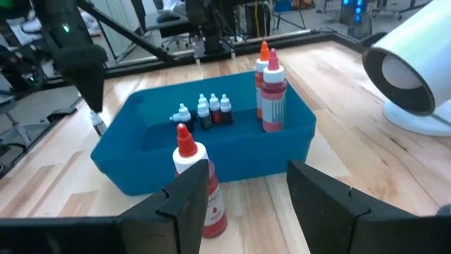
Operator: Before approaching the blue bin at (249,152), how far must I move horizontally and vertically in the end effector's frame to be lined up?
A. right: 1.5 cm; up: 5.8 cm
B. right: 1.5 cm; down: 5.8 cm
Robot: B
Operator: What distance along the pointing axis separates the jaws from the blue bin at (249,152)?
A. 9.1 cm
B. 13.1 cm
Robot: B
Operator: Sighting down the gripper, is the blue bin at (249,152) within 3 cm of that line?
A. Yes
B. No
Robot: B
